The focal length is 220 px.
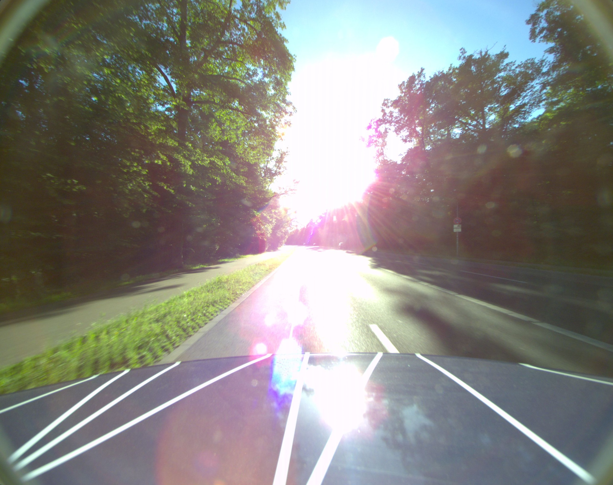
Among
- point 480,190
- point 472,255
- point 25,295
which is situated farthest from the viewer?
point 472,255

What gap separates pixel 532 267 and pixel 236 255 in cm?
2447

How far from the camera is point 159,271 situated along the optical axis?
12034mm

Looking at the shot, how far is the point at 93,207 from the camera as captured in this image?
33.4ft

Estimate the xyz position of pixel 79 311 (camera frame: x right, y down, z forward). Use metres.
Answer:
(-6.02, 1.74, 5.68)

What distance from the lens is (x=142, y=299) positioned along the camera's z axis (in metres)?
6.82

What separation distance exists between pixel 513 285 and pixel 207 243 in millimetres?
17971

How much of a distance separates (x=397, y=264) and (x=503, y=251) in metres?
10.8

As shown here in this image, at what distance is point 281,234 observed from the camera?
183 ft

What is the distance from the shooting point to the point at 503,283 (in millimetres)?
7675

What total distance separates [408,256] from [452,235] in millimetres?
8001

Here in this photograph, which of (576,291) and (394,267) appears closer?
(576,291)

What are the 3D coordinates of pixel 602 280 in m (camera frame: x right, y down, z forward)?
(10.34, 1.25, 7.54)

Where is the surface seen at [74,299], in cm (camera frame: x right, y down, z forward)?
(-718, 169, 662)

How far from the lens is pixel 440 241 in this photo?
28030mm

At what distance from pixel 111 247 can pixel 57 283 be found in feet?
6.10

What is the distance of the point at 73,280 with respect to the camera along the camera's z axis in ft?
25.7

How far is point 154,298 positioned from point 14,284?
3.28 metres

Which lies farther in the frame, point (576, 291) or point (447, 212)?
point (447, 212)

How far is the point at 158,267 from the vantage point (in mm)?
12521

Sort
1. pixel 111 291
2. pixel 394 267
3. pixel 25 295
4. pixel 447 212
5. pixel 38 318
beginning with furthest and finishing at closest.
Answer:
1. pixel 447 212
2. pixel 394 267
3. pixel 111 291
4. pixel 25 295
5. pixel 38 318

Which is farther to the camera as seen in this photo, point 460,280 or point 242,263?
point 242,263

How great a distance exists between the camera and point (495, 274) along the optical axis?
9.65 m
